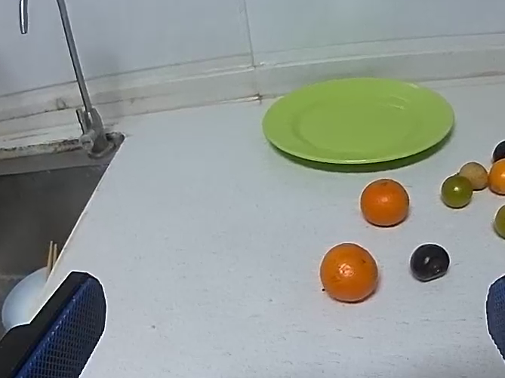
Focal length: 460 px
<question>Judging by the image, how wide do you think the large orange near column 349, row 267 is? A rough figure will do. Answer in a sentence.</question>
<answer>Width-wise, the large orange near column 349, row 267 comes in at 0.04 m.</answer>
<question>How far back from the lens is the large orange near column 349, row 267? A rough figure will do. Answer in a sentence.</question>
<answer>The large orange near column 349, row 267 sits 0.29 m from the camera.</answer>
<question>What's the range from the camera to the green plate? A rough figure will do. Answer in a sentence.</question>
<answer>In camera coordinates, the green plate has a depth of 0.55 m.</answer>
